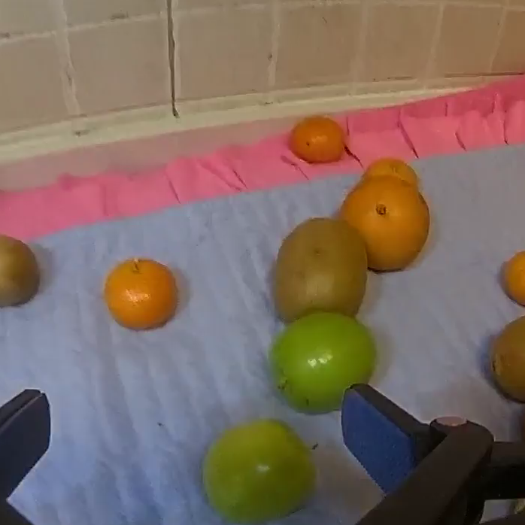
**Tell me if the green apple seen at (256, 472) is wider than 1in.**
Yes.

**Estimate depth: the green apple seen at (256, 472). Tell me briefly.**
8.8in from the camera.

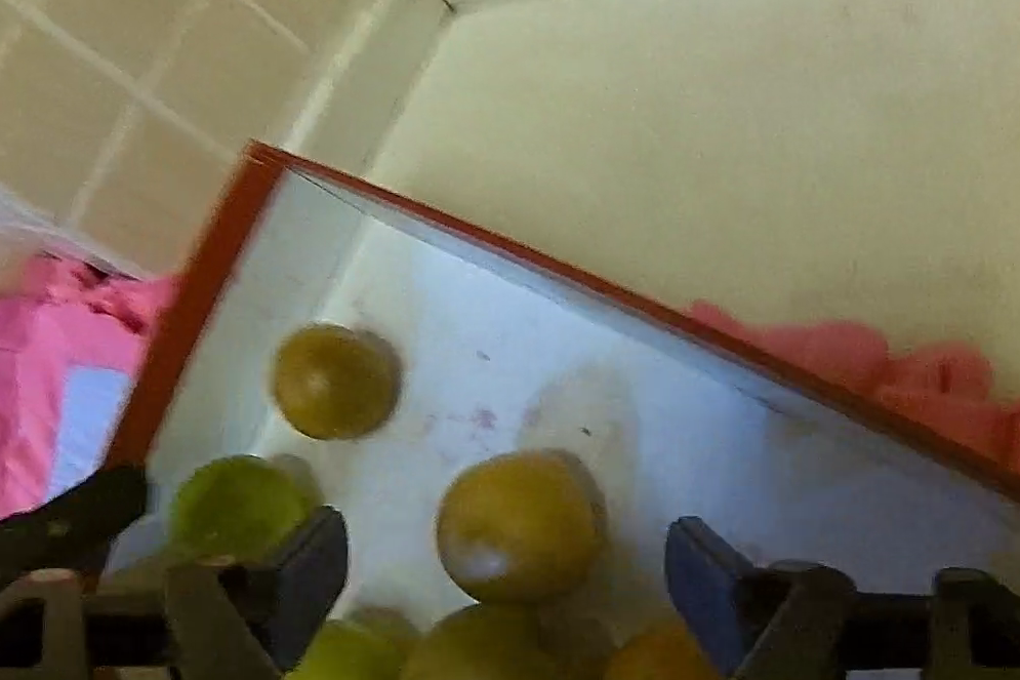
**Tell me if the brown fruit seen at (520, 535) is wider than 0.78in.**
Yes.

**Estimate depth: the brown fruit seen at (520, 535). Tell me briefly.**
7.7in from the camera.

